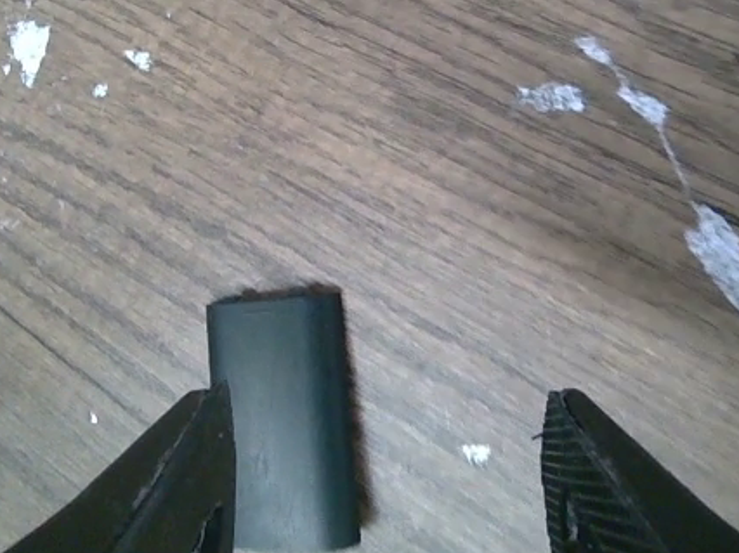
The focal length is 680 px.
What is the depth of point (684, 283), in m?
0.14
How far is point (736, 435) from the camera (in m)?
0.14
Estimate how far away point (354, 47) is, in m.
0.17
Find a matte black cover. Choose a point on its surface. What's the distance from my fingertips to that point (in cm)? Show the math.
Where the fingertips would meet: at (415, 431), depth: about 9.5 cm
Matte black cover: at (274, 347), depth: about 17.1 cm
Ahead = object depth - fingertip depth = 17.1 - 9.5 = 7.6 cm
Right of the fingertips: about -3.4 cm
Down from the fingertips: about 0.6 cm
Distance = sqrt(ahead^2 + right^2 + down^2) = sqrt(7.6^2 + (-3.4)^2 + 0.6^2) = 8.3 cm
